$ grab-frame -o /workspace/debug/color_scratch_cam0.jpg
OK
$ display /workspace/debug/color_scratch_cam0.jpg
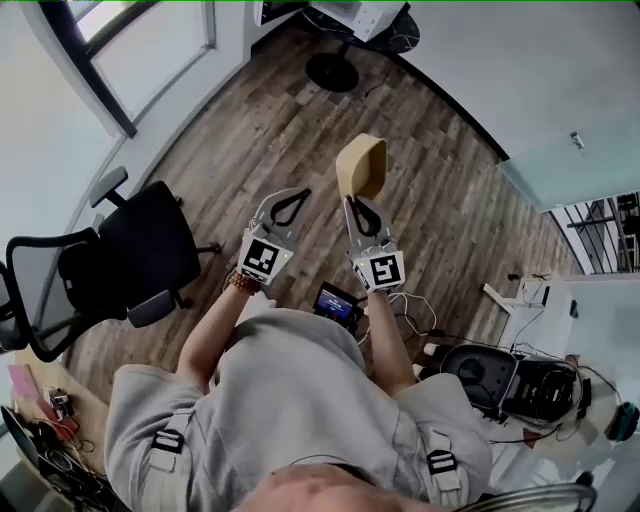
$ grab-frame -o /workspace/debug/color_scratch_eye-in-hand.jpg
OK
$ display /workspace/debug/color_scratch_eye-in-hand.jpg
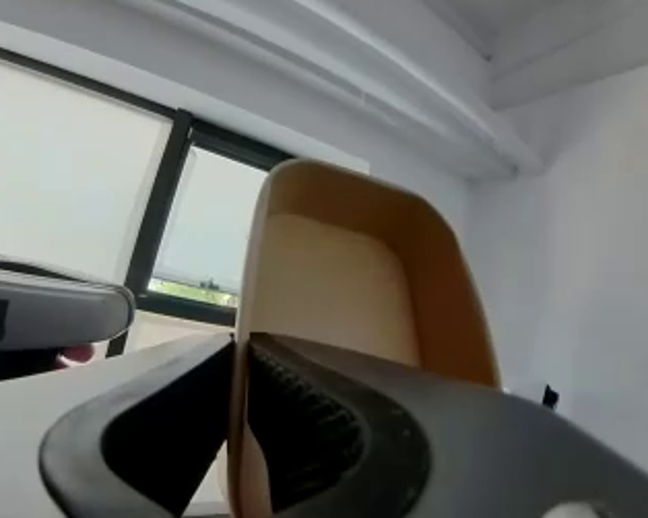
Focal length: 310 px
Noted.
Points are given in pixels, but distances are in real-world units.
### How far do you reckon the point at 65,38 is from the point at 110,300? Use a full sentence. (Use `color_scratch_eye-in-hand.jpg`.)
A straight line from the point at 65,38 to the point at 110,300 would be 1.25 m long.

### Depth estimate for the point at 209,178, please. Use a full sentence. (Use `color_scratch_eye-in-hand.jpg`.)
The point at 209,178 is at a depth of 1.52 m.

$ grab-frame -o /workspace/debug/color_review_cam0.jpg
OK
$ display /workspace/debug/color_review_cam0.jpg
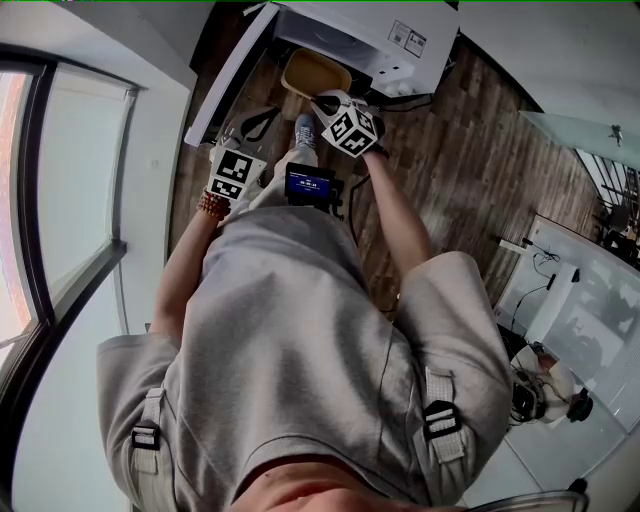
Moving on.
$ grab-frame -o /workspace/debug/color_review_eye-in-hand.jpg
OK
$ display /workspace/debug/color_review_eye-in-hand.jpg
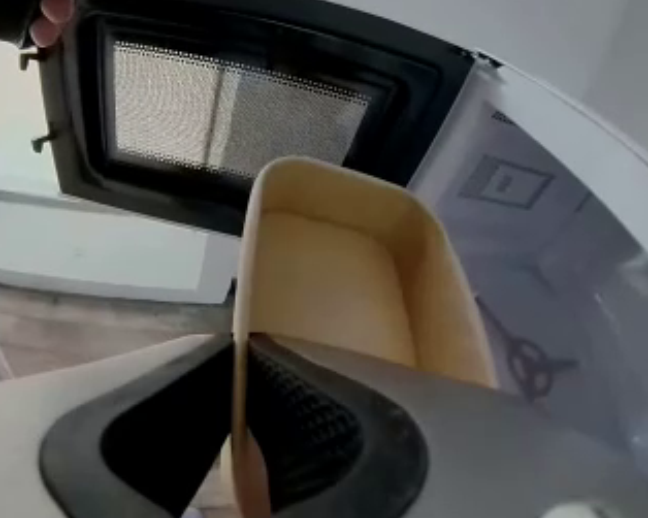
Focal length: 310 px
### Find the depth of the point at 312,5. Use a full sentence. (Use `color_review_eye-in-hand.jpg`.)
Relative to the camera, the point at 312,5 sits at a depth of 0.16 m.

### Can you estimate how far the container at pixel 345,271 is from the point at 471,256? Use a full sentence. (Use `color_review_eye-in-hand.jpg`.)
The Euclidean distance from the point at 471,256 to the container at pixel 345,271 measures 0.28 m.

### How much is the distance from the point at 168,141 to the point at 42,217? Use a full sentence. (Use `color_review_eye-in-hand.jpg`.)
Taking depth into account, the point at 168,141 and the point at 42,217 are 1.03 m apart.

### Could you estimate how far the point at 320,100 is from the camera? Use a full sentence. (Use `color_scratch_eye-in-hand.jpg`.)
Measured from the camera, the point at 320,100 is 1.36 m away.

